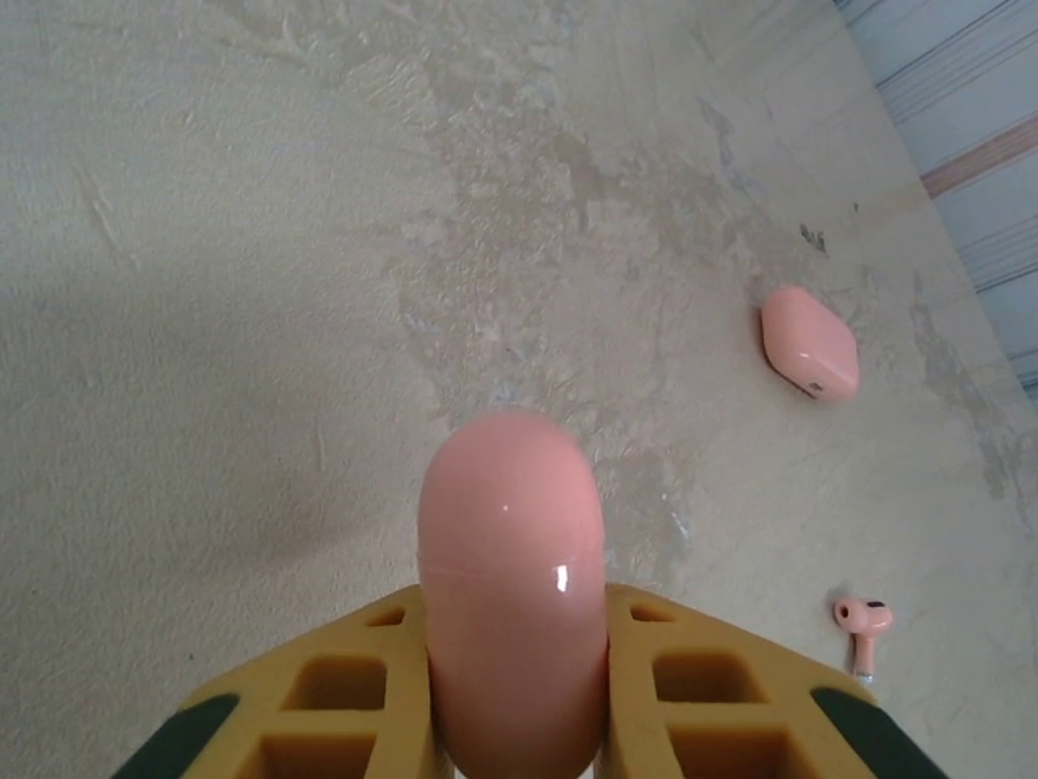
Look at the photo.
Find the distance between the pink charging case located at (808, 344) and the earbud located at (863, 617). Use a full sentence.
A straight line from the pink charging case located at (808, 344) to the earbud located at (863, 617) would be 11.4 centimeters long.
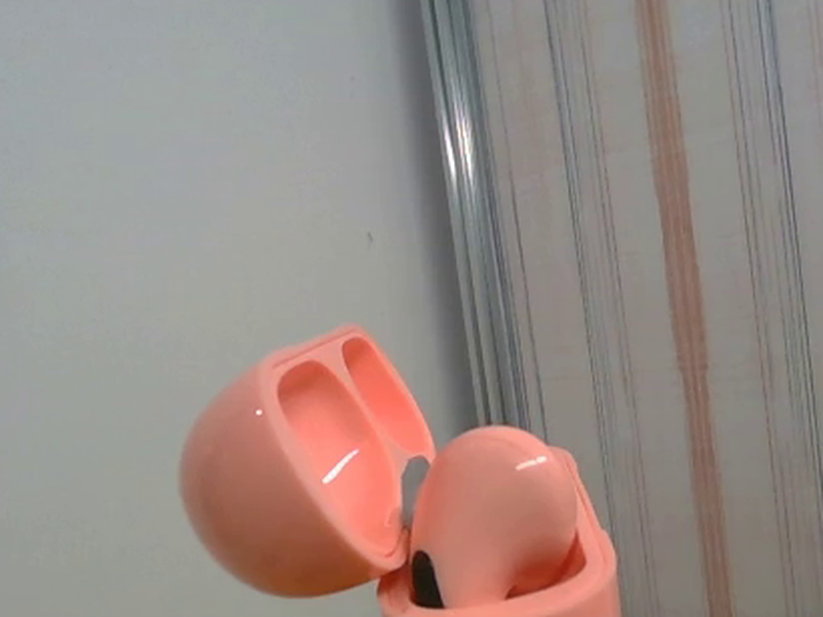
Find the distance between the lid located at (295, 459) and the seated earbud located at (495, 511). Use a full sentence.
A straight line from the lid located at (295, 459) to the seated earbud located at (495, 511) would be 1.8 centimeters long.
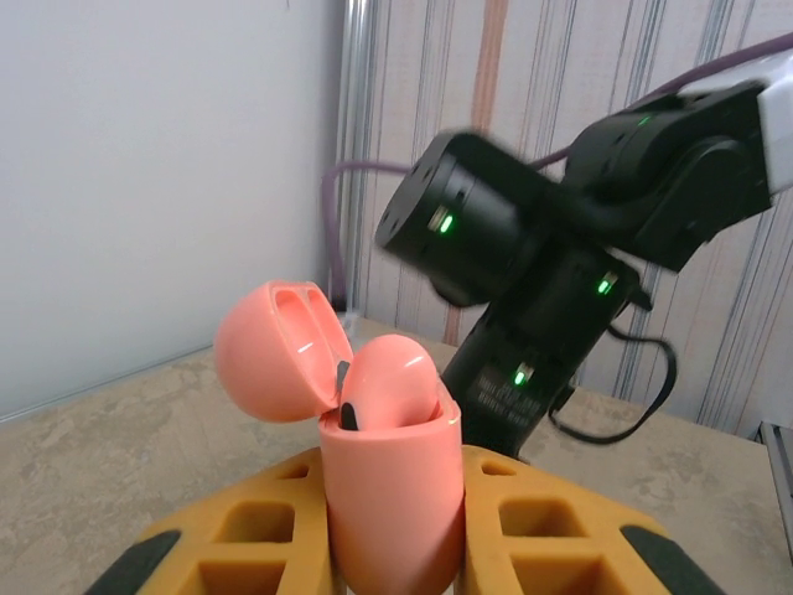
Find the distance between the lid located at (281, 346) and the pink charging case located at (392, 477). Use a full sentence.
A straight line from the lid located at (281, 346) to the pink charging case located at (392, 477) would be 2.6 centimeters long.
